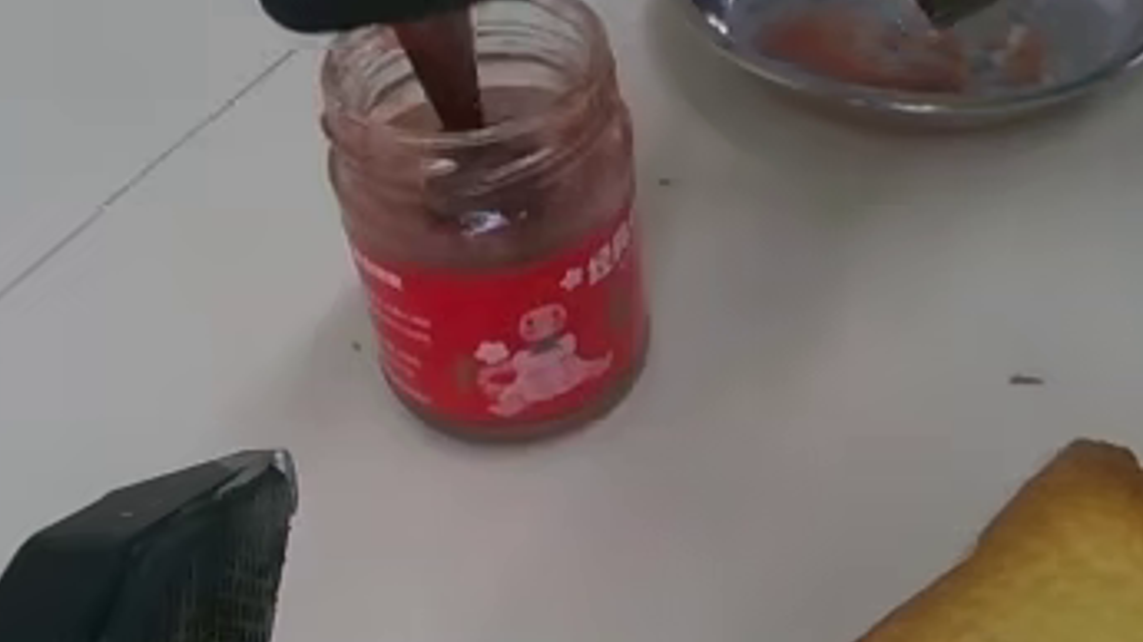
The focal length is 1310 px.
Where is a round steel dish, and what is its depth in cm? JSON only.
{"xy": [816, 18], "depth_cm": 36.0}
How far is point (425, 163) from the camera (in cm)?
21.5
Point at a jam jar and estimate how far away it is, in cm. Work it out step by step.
Pixel: (491, 236)
Opposite edges: (352, 255), (630, 194)
Apparent size = √((630 − 352)² + (255 − 194)²) = 285 px
Real size ≈ 5.1 cm
Depth = focal length × real size ÷ apparent size = 1310 × 5.1 ÷ 285 = 23.4 cm
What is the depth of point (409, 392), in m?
0.26
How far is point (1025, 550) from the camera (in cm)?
21.9
